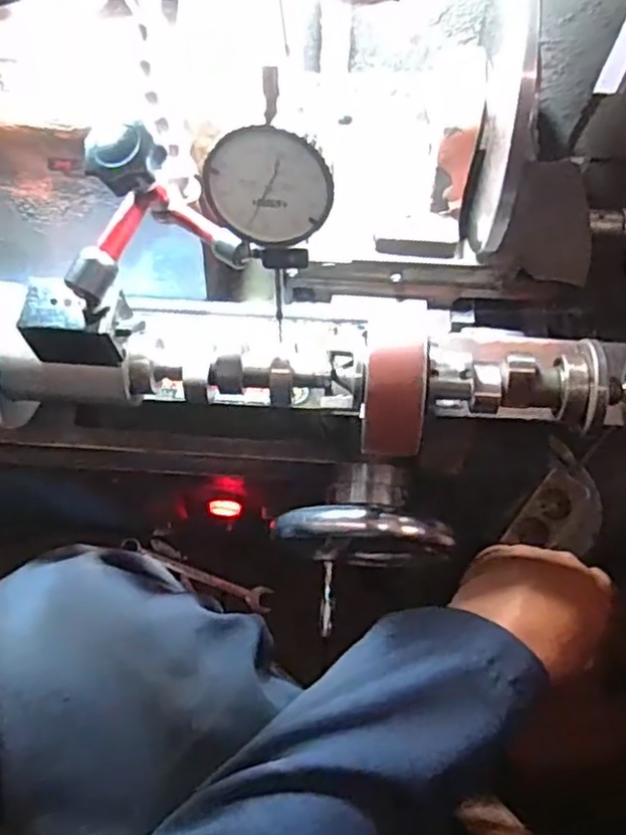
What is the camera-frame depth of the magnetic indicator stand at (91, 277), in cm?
34.0
